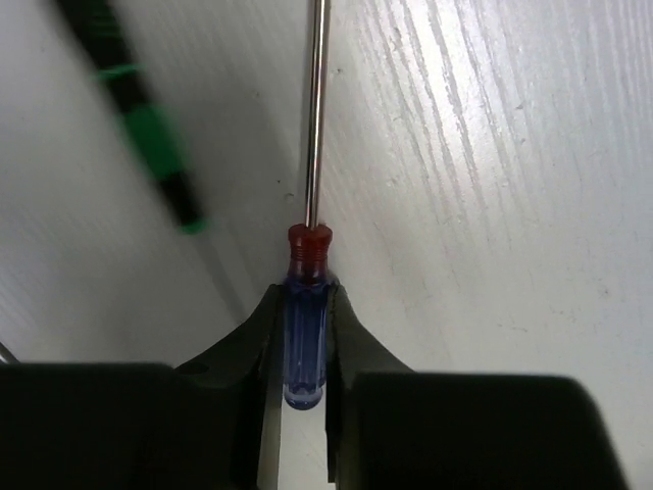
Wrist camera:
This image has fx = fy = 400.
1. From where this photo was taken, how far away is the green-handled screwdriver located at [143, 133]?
~12.4 centimeters
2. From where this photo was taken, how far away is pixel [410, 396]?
~3.2 centimeters
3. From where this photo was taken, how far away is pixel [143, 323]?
~15.4 centimeters
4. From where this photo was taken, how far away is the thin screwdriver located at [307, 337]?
~13.6 centimeters
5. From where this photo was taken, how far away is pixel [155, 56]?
~11.6 centimeters
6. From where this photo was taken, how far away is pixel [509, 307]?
~15.2 centimeters
